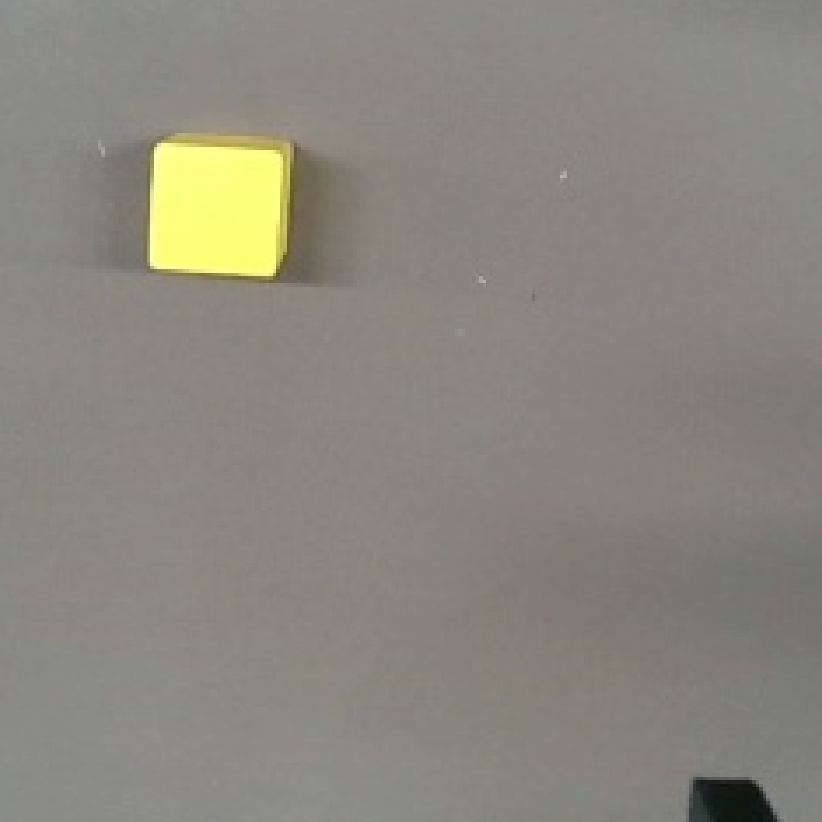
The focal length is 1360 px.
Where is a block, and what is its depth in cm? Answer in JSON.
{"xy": [218, 183], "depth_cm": 51.6}
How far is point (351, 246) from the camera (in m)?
0.573
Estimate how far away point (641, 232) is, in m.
0.570
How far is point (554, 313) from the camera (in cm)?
57.8
